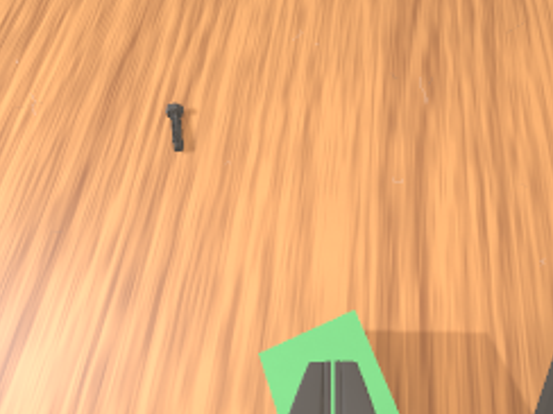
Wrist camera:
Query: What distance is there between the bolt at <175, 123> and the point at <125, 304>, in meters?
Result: Looks like 0.105 m.
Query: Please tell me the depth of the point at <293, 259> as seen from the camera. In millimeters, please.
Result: Estimated at 259 mm.
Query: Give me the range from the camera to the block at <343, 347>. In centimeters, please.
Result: Roughly 19.0 cm.
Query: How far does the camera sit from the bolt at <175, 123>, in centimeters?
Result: Somewhere near 30.2 cm.
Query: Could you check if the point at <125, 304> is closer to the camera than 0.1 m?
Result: No
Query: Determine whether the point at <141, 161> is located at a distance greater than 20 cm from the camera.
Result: Yes
